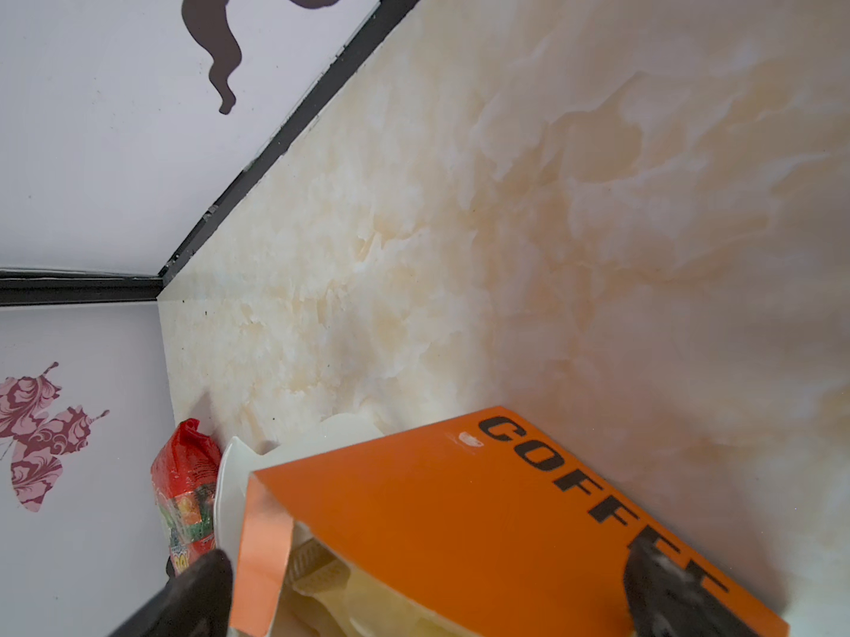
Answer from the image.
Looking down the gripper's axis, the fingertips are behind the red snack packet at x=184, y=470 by 27 cm.
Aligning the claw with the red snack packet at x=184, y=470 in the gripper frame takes 26 cm to the left and 23 cm down.
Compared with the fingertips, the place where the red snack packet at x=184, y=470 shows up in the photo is higher.
